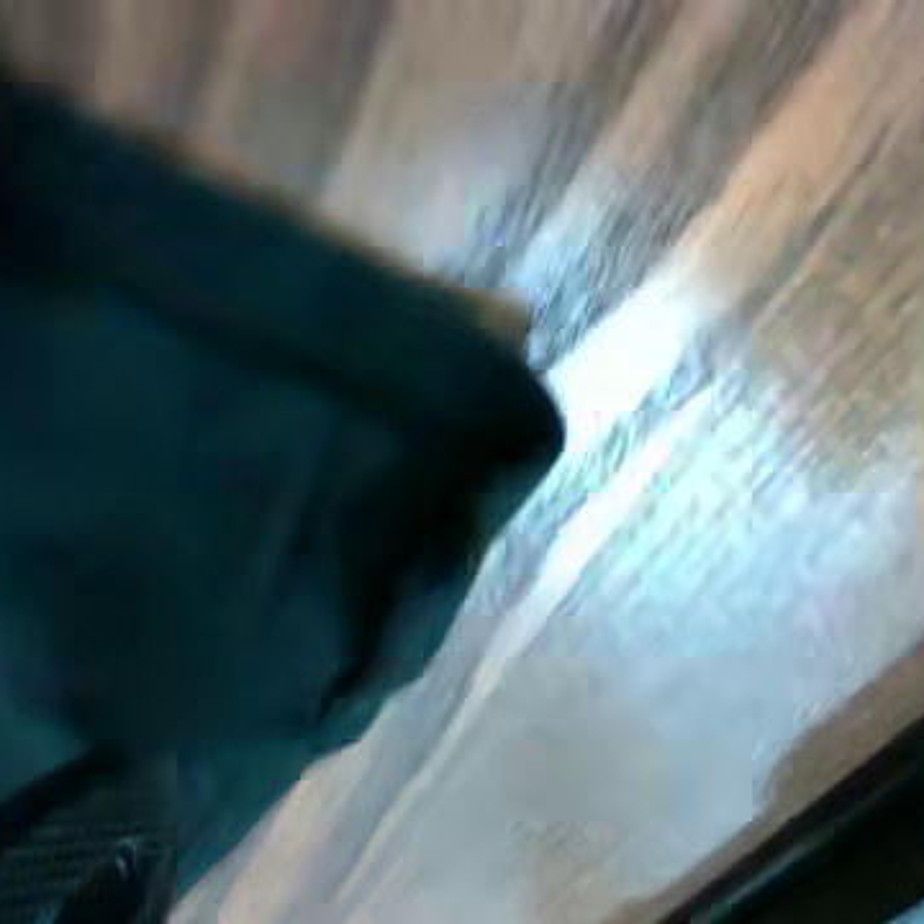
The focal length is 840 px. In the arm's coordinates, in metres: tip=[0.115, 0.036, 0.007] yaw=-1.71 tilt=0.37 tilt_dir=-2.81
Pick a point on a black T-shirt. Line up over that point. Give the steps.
Black T-shirt: at (103, 488)
Where the gripper would land: (550, 610)
Gap right in the picture: about -0.043 m
Gap up in the picture: about 0.034 m
Picture right, in the arm's axes = (cos(yaw), sin(yaw)) = (cos(-1.71), sin(-1.71)) = (-0.139, -0.990)
Picture up, in the arm's axes = (-sin(yaw), cos(yaw)) = (0.990, -0.139)
Move = gap right * picture right + gap up * picture up = -0.043 * (-0.139, -0.990) + 0.034 * (0.990, -0.139) = (0.040, 0.038) m
Goal = tip + move = (0.115, 0.036) + (0.040, 0.038) = (0.155, 0.074) m
Distance to move = sqrt(0.040^2 + 0.038^2) = 0.055 m
Lined up before the move (within 0.02 m)? 0.055 >= 0.02, so no
